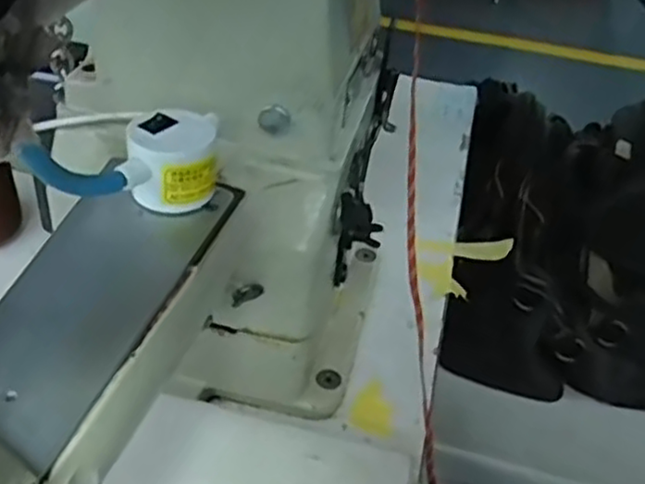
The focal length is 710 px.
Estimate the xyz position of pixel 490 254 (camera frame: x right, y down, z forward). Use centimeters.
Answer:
(13.3, 1.0, 55.7)

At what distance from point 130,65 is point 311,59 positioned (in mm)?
85

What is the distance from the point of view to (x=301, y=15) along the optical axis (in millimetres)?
298

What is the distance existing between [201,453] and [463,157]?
0.390 m

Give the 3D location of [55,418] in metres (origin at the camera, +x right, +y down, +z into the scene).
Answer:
(-0.083, 0.055, 0.222)

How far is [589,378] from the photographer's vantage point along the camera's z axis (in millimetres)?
683

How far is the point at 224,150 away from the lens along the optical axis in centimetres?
33.6

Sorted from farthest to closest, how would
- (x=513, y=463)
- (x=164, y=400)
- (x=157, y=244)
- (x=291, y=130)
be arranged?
(x=513, y=463), (x=164, y=400), (x=291, y=130), (x=157, y=244)

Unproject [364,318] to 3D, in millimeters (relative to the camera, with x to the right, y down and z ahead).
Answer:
(28, 51, 471)

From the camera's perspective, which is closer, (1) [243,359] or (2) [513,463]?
(1) [243,359]

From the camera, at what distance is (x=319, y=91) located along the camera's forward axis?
0.319 m

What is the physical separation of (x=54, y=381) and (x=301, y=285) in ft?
0.487

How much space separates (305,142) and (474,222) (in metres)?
0.383

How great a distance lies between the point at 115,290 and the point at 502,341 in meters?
0.501

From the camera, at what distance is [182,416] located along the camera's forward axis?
38.1cm

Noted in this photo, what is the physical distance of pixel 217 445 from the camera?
14.54 inches

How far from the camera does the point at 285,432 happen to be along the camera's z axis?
1.253 feet

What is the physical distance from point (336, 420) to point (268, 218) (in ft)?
0.495

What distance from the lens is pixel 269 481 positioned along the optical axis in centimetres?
35.5

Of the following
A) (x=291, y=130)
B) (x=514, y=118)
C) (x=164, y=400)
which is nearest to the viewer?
(x=291, y=130)

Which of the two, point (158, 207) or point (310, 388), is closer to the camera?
point (158, 207)

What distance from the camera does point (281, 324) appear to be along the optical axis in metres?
0.376
